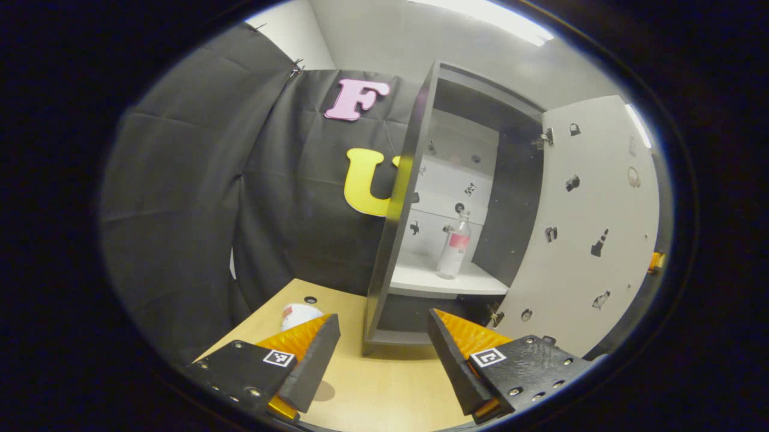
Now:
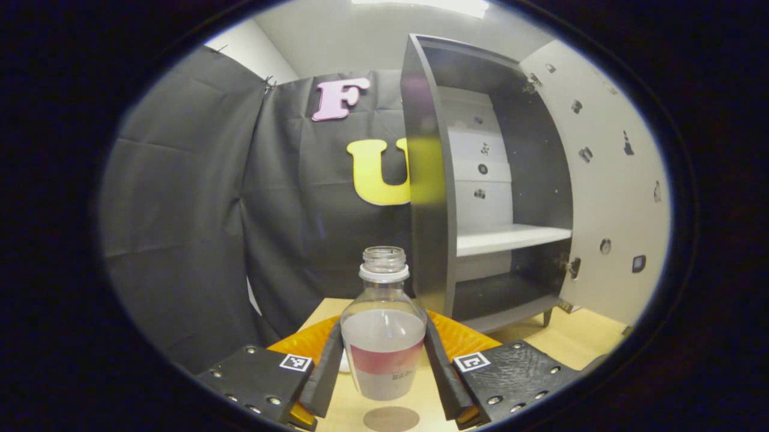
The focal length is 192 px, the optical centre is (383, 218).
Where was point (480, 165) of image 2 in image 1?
[458, 204]
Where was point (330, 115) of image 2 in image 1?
[341, 115]
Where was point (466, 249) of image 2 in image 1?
[398, 283]
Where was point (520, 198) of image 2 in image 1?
[484, 243]
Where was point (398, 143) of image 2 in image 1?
[394, 159]
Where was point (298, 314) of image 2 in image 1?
[269, 286]
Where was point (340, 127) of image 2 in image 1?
[347, 129]
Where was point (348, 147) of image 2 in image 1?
[348, 152]
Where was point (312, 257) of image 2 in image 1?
[292, 242]
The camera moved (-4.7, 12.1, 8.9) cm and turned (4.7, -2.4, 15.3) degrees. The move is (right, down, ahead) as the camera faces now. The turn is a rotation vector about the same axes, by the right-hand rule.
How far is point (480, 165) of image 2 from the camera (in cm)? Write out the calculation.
Match in image 1: (458, 204)
Lens distortion: too large to triangulate
Depth ≈ 58.1 cm
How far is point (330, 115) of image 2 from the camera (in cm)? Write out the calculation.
Match in image 1: (341, 115)
Lens distortion: too large to triangulate
Depth ≈ 79.5 cm
